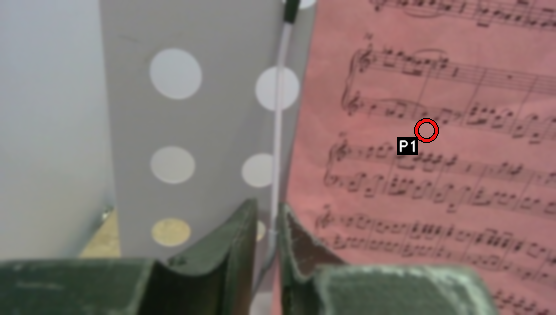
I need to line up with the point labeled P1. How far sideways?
Right: 82 millimetres
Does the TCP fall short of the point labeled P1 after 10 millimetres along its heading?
Yes
